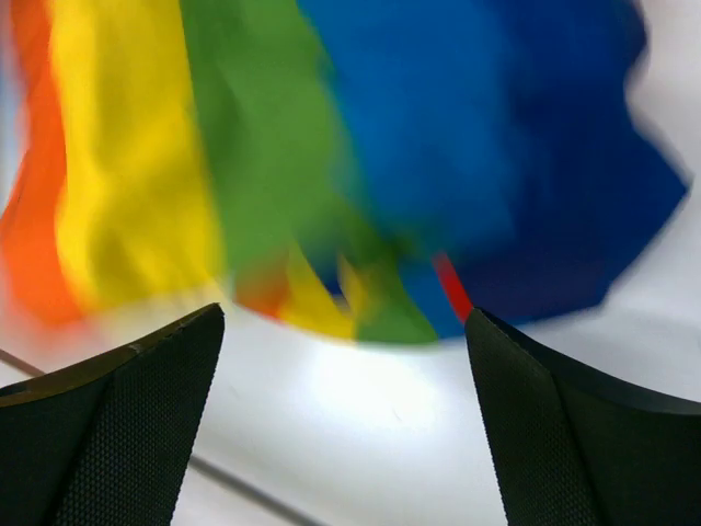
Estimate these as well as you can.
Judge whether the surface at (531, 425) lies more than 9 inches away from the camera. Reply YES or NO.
NO

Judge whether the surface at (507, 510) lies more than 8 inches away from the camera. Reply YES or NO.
NO

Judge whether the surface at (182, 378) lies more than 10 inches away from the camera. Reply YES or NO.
NO

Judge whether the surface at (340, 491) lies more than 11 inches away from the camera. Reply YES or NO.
YES

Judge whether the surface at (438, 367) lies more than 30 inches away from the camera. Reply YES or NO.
NO

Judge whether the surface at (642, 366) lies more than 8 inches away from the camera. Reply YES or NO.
YES

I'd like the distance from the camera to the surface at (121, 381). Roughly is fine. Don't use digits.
three inches

